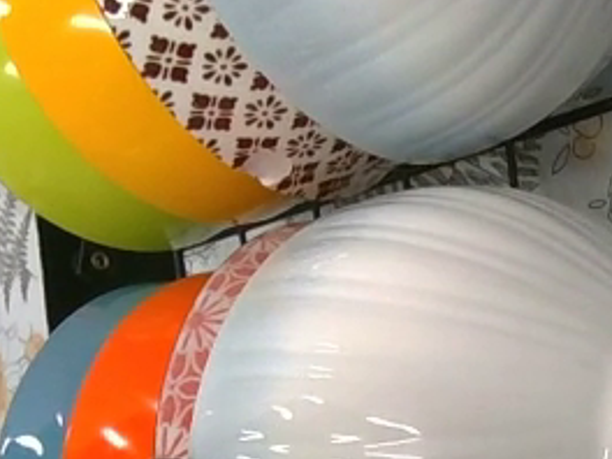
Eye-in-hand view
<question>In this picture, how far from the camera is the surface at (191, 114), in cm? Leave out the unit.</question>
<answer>18.9</answer>
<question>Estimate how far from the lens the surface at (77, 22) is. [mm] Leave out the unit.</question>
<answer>204</answer>
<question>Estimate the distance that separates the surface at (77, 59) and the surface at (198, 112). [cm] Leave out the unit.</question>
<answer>3.5</answer>
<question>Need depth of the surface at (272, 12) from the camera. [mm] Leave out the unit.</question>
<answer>158</answer>
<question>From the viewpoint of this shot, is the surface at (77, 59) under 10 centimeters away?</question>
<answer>No.</answer>
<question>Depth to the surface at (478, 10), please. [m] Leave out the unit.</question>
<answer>0.152</answer>
